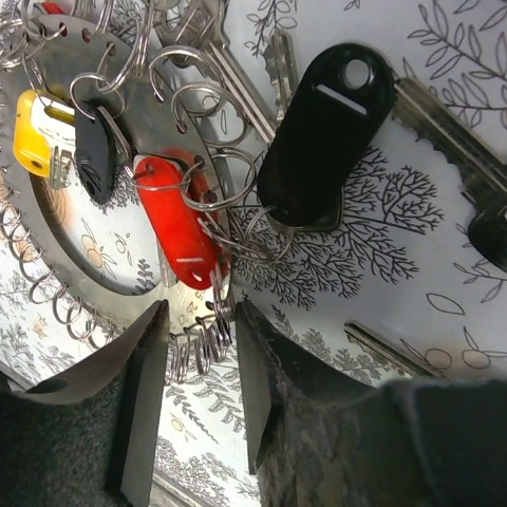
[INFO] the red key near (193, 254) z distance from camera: 13.7 centimetres
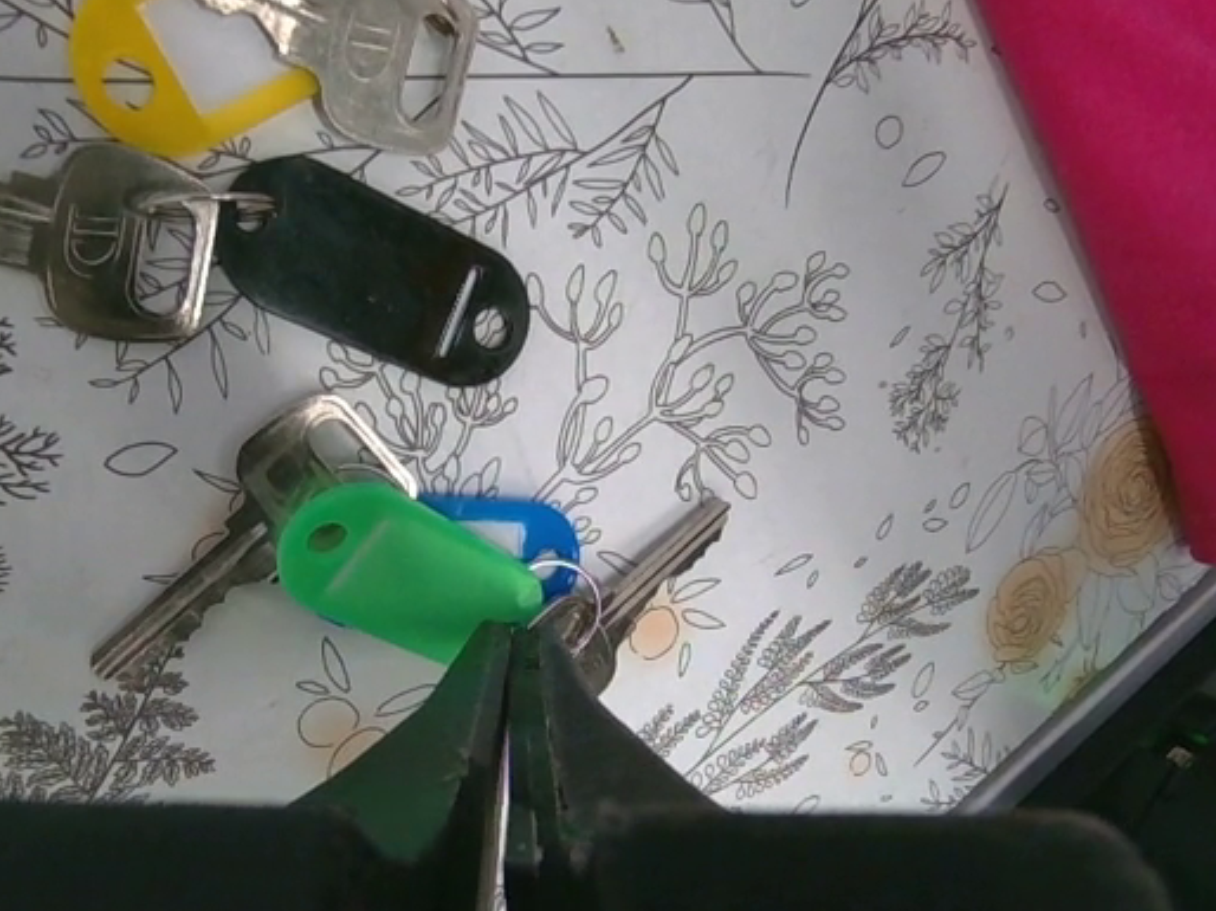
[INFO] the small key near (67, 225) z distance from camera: 11.7 centimetres
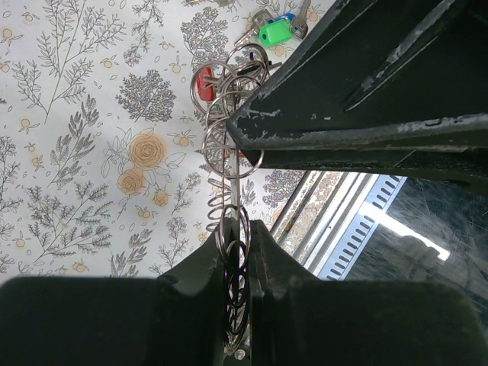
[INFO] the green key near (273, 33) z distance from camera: 33.0 centimetres
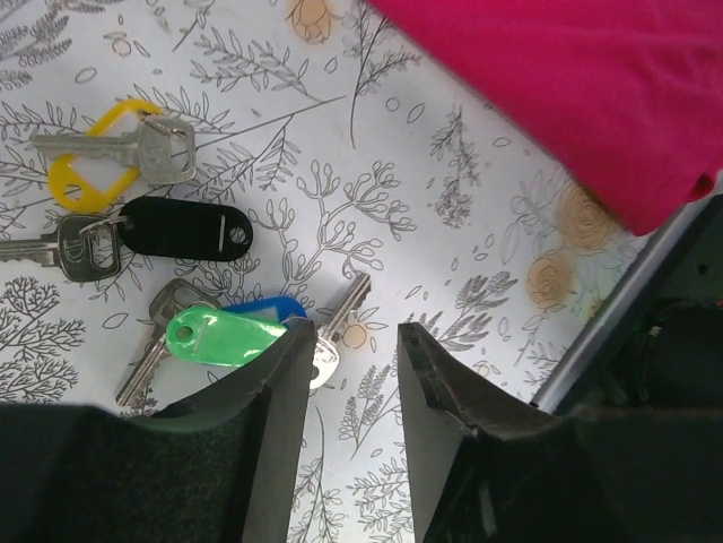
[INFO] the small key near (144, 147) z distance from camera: 15.9 centimetres
